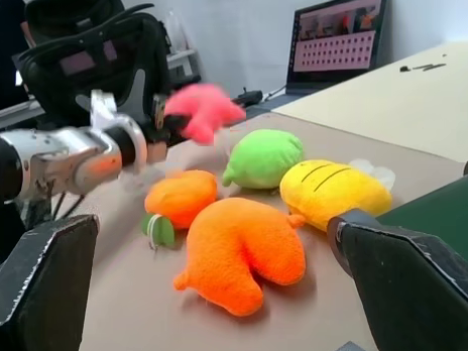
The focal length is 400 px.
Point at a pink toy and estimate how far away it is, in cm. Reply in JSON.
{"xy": [205, 104], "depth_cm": 51.0}
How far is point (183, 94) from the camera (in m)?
0.511
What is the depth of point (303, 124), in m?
0.607
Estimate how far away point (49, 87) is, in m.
1.186
